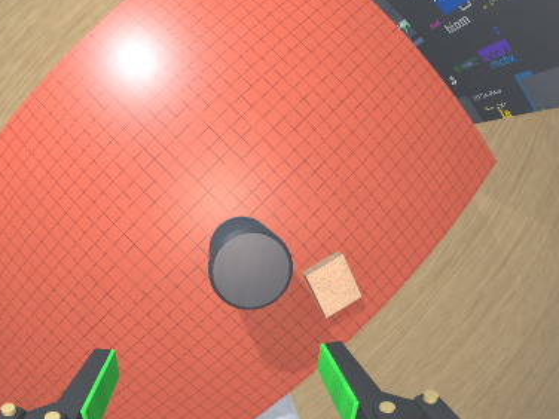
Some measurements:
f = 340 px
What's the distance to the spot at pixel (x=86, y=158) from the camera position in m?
~0.347 metres.
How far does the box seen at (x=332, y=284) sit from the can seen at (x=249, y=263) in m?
~0.149 metres.
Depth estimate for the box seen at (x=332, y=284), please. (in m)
~0.393 metres.
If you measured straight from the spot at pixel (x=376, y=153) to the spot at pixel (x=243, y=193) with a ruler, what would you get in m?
~0.178 metres.
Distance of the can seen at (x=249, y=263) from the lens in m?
~0.282 metres.
